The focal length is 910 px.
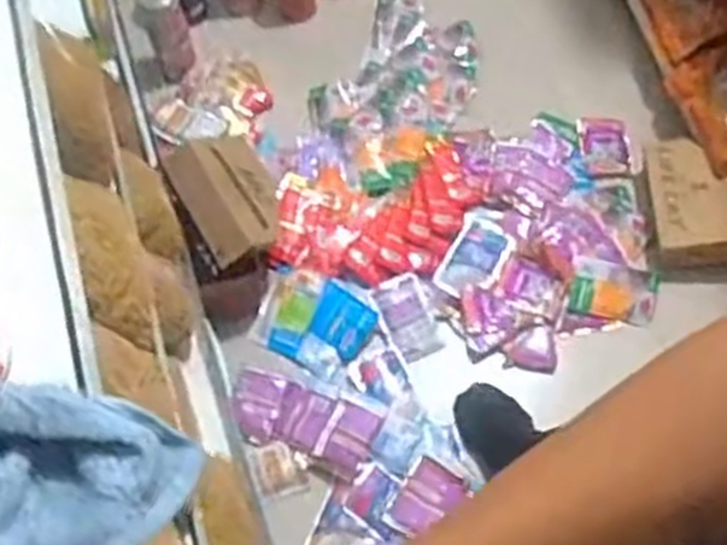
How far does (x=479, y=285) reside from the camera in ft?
4.997

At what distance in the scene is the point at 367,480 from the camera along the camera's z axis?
1.397 meters

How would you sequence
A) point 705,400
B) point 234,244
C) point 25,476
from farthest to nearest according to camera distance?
point 234,244 → point 25,476 → point 705,400

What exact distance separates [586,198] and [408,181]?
311 millimetres

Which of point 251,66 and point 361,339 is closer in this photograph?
point 361,339

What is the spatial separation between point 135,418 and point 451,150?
118.1 centimetres

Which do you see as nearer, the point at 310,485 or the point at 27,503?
the point at 27,503

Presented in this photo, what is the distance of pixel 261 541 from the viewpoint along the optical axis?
105.6 cm

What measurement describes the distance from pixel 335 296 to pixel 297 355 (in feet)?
0.381

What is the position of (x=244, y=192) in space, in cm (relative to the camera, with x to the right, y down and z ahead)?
(-18.7, -12.6, 143.9)

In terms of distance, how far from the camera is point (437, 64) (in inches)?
67.15

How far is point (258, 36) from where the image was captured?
1.734 metres

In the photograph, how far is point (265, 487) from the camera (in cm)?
140.8

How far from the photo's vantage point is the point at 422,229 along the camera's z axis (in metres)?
1.559

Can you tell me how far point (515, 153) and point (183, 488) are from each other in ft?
3.851

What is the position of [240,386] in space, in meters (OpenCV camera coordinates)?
(-0.199, 0.184, 1.483)

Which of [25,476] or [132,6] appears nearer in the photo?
[25,476]

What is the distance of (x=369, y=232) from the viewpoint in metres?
1.554

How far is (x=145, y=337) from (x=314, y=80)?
1.031 metres

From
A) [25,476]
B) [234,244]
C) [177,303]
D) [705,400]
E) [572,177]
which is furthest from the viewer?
[572,177]

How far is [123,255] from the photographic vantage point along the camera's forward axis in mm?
844

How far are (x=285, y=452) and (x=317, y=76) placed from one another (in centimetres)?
74.6

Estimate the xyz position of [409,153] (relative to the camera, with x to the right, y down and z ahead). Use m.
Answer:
(0.081, -0.209, 1.605)
